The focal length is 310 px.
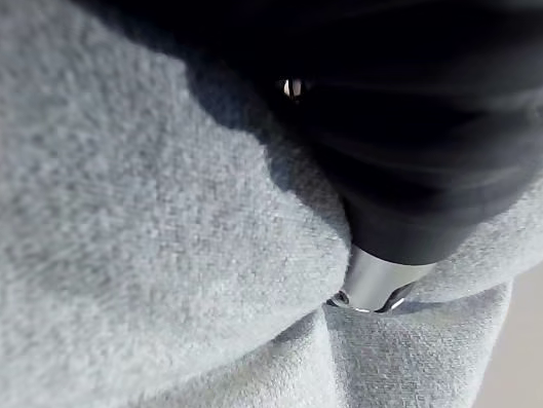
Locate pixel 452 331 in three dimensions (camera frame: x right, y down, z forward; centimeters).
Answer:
(6.3, 4.4, 10.8)

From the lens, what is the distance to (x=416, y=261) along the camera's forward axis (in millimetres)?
73

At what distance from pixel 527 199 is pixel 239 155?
0.228ft

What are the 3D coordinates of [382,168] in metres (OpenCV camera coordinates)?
(0.023, -0.007, 0.065)

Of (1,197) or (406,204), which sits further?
(406,204)

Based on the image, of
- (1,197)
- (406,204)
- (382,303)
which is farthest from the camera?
(382,303)

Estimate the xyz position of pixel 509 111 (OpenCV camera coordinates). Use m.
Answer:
(0.038, -0.015, 0.051)

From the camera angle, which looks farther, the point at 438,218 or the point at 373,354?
the point at 373,354

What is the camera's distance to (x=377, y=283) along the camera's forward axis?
8.3 cm

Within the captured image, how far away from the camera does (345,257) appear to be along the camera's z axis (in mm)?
76

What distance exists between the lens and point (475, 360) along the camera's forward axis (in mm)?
104

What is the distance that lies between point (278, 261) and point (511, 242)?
0.205 ft

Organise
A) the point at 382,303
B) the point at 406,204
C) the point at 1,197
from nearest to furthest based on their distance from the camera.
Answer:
the point at 1,197
the point at 406,204
the point at 382,303

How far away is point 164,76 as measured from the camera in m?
0.054

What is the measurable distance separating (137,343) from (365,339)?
7.9 cm

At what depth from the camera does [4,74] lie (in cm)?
4.3

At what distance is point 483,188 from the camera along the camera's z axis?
0.062 metres

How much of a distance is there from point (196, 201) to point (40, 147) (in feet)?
0.085

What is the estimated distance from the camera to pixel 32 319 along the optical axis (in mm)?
49

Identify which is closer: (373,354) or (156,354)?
(156,354)

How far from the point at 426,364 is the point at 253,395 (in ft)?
0.206

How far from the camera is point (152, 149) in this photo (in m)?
0.055
